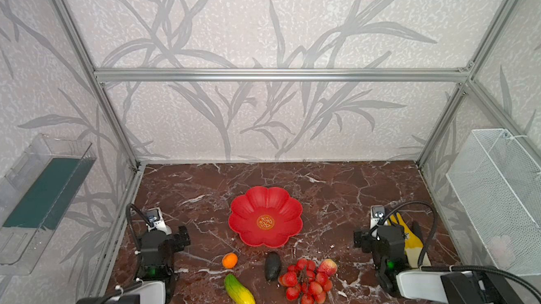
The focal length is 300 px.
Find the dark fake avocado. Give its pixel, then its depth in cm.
(273, 261), 92.6 cm
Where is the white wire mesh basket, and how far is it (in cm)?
(526, 219), 64.2 cm
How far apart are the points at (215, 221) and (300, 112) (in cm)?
49.9
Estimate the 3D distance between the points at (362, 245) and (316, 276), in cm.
16.1
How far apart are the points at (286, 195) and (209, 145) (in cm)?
38.6
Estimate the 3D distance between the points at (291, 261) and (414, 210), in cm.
50.0
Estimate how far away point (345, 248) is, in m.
0.995
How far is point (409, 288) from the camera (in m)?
0.673
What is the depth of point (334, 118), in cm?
112.6
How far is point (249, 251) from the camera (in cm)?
98.9
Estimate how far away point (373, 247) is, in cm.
82.6
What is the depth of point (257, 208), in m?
1.092
